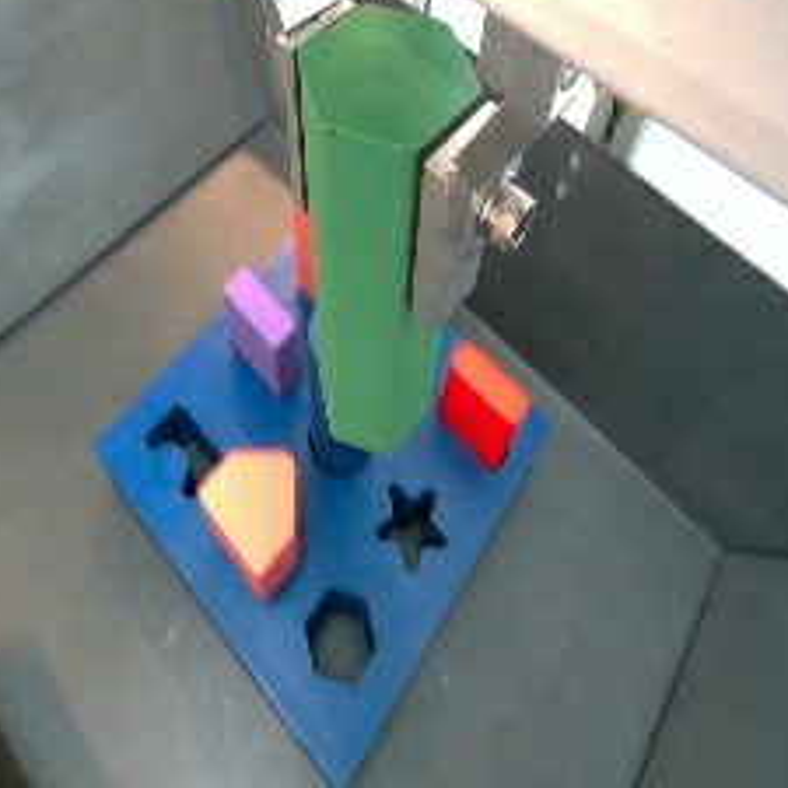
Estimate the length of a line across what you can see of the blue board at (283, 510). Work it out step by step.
Real span ≈ 23.9 cm
Opposite edges: (121, 417), (450, 605)
Span in pixels = √((450 − 121)² + (605 − 417)²) = 379 px
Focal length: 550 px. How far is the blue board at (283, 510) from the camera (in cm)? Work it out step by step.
Distance = focal length × real span ÷ span in pixels = 550 × 23.9 ÷ 379 = 34.7 cm
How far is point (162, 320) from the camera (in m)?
0.472
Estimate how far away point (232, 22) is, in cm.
55.6
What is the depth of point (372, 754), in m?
0.346
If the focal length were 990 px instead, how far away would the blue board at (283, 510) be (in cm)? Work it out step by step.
Distance = focal length × real span ÷ span in pixels = 990 × 23.9 ÷ 379 = 62.4 cm
